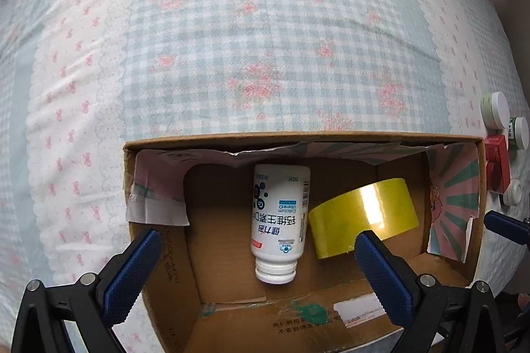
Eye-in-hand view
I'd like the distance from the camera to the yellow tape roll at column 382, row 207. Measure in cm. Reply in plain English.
16.1 cm, roughly.

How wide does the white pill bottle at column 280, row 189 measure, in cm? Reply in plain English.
Maybe 4.6 cm.

